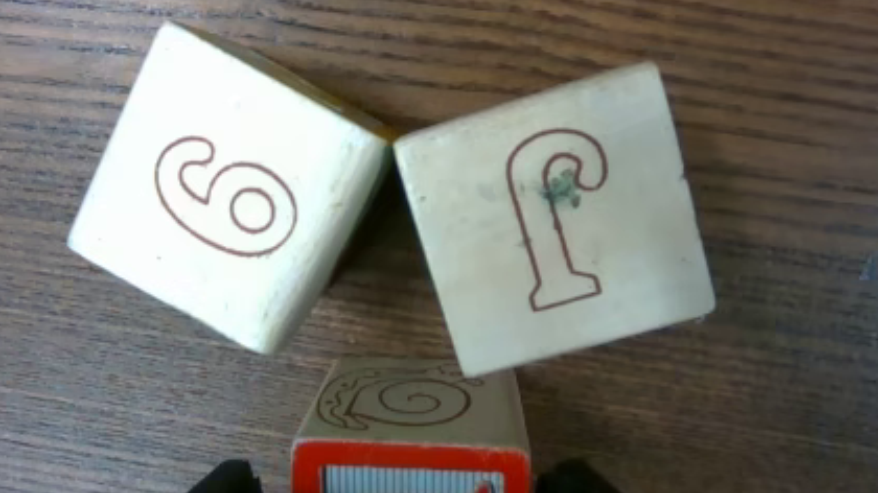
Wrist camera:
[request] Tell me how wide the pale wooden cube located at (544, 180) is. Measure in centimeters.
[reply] About 3.0 centimeters, judging by the image.
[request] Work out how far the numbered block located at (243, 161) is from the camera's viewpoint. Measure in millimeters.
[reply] Roughly 78 millimeters.
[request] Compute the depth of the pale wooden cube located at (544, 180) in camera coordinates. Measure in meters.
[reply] Roughly 0.075 meters.
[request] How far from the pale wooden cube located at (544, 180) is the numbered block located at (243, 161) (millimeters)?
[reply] ~34 millimeters
